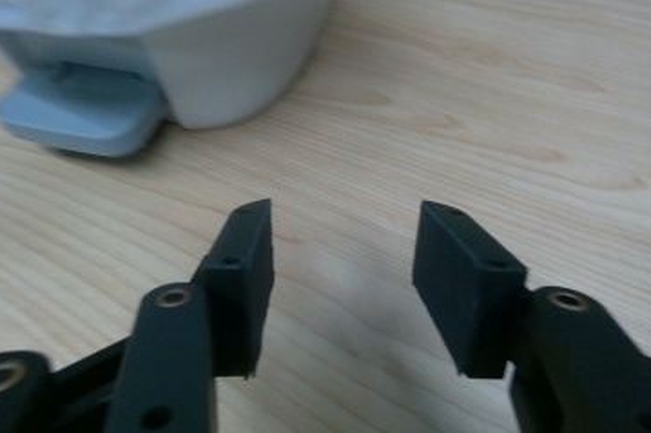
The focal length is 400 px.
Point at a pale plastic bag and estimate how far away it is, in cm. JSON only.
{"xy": [84, 17], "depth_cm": 13.8}
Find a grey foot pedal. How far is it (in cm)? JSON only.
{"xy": [84, 109], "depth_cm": 16.7}
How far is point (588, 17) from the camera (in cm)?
23.9
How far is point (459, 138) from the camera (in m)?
0.188
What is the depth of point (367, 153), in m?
0.185
